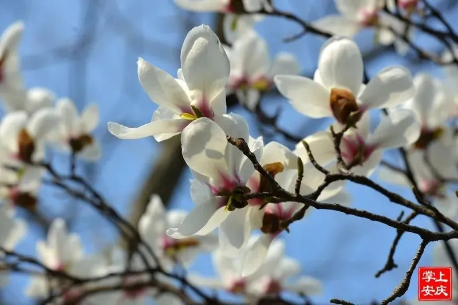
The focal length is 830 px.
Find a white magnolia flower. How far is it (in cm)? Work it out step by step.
Pixel: (216, 180)
Edge pixels: (217, 121), (228, 253)
Apparent size = √((228 - 217)² + (253 - 121)²) = 132 px
Physical size ≈ 12.0 cm
Distance = focal length · physical size / apparent size = 830 · 12.0 / 132 = 75.5 cm
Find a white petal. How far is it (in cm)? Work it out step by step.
Pixel: (200, 60)
Edge pixels: (197, 26), (212, 100)
Apparent size = √((212 - 197)² + (100 - 26)²) = 76 px
Physical size ≈ 6.8 cm
Distance = focal length · physical size / apparent size = 830 · 6.8 / 76 = 74.3 cm
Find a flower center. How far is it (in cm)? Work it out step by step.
Pixel: (344, 106)
Edge pixels: (334, 88), (354, 126)
Apparent size = √((354 - 334)² + (126 - 88)²) = 43 px
Physical size ≈ 4.5 cm
Distance = focal length · physical size / apparent size = 830 · 4.5 / 43 = 86.9 cm
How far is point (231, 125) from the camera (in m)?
0.740
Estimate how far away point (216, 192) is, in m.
0.753
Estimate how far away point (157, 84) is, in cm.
75.4
